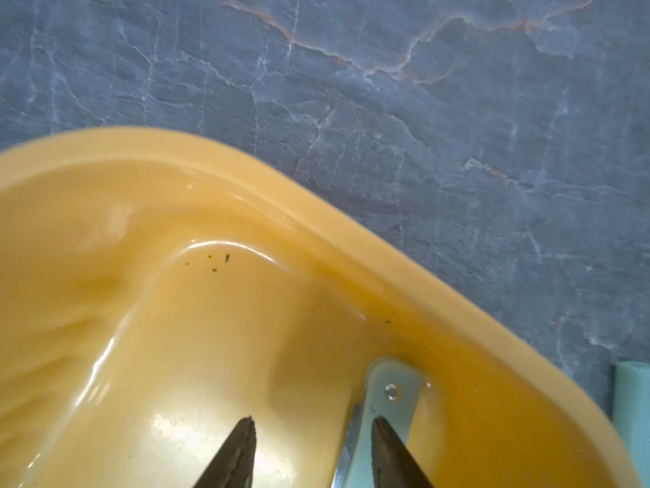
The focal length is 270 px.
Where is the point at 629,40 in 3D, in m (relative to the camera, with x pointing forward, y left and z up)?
(0.147, -0.156, 0.097)

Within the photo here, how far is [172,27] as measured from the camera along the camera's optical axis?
117 mm

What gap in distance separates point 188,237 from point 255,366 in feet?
0.184

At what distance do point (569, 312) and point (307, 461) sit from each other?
0.453 ft

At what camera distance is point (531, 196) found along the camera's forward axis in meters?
0.137

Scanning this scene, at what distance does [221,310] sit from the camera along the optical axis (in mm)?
111

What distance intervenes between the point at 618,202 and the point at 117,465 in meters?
0.255

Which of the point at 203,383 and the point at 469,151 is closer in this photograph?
the point at 203,383

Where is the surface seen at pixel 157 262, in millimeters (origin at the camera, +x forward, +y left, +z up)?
(108, 68, -7)

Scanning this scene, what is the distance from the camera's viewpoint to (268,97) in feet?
0.400

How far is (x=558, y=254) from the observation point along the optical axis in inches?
5.40

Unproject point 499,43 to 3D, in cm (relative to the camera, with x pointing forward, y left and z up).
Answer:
(13.7, -8.5, 9.1)

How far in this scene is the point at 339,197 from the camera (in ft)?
0.411

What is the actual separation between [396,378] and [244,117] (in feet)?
0.401

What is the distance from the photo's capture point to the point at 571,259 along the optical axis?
138 mm

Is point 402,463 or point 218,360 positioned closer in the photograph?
point 402,463

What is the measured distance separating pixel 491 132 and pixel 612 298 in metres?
0.096

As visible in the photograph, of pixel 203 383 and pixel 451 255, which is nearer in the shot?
pixel 203 383

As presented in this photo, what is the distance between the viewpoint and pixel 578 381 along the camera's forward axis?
13.7 centimetres

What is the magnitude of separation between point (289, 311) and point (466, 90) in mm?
128

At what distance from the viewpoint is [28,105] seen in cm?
10.9
